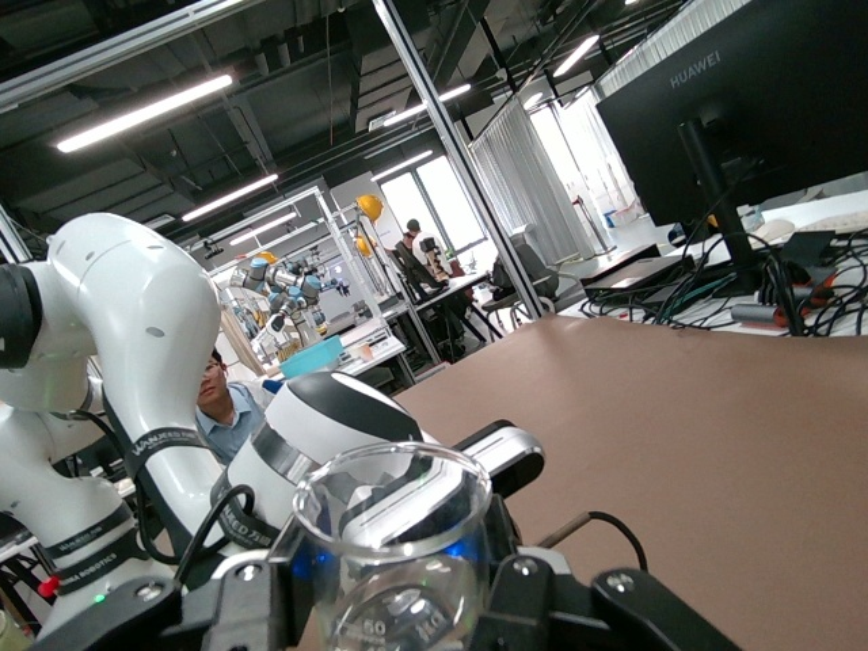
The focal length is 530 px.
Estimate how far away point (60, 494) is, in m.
0.717
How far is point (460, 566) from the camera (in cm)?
12.9
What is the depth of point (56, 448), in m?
0.710
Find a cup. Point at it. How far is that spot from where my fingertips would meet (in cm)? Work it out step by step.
Where the fingertips would meet: at (402, 519), depth ≈ 16.4 cm
Cup: at (389, 514), depth ≈ 15.1 cm
Ahead = object depth − fingertip depth = 15.1 − 16.4 = -1.3 cm
Right of the fingertips ≈ -0.3 cm
Down from the fingertips ≈ -0.6 cm
Straight-line distance = √(ahead² + right² + down²) = √((-1.3)² + (-0.3)² + (-0.6)²) = 1.5 cm
